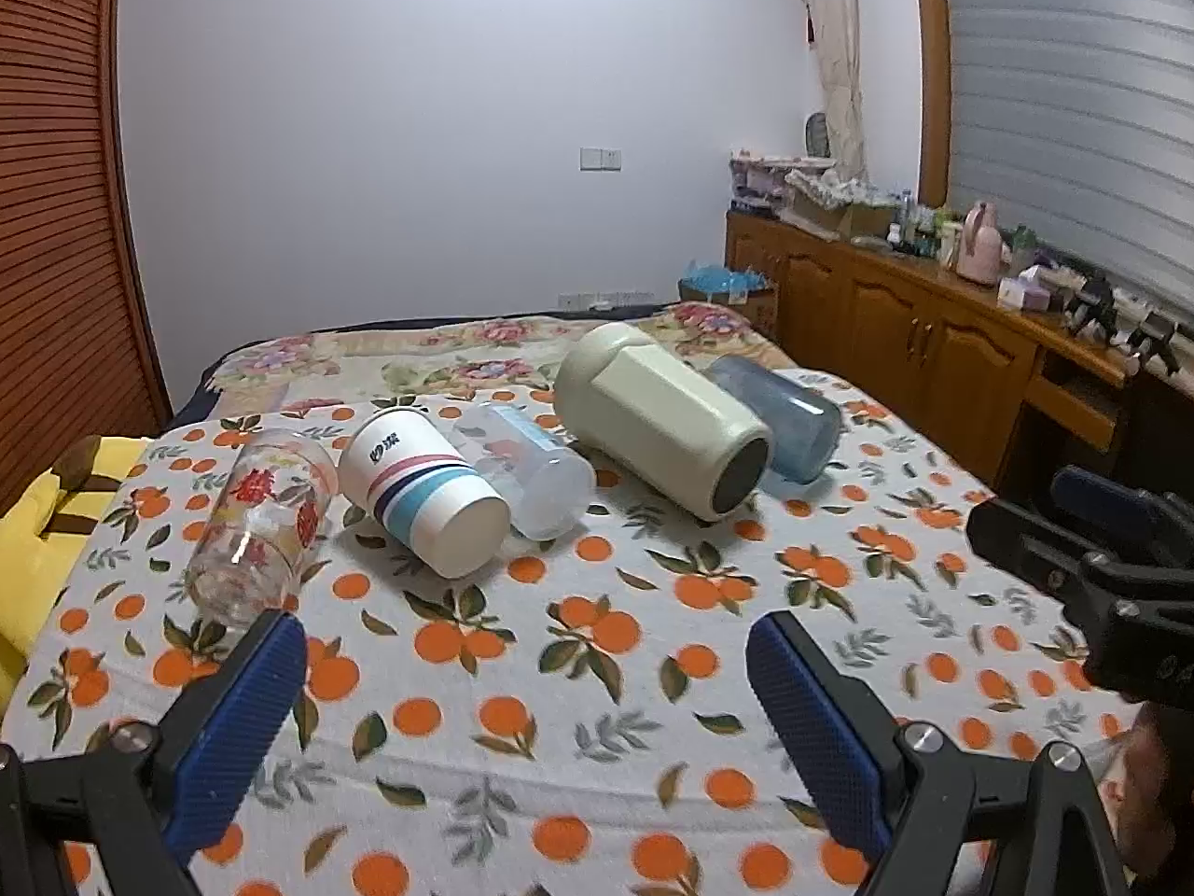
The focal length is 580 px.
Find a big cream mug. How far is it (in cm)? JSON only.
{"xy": [660, 421], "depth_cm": 33.1}
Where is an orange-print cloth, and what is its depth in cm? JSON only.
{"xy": [497, 734], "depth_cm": 21.9}
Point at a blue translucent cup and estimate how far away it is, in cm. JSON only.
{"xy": [791, 416], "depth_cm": 36.0}
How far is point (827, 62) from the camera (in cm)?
161.4
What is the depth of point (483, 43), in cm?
170.0
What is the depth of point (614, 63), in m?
1.823
